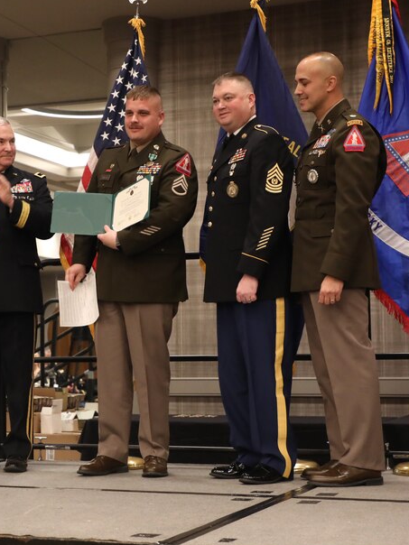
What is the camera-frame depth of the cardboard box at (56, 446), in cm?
696.9
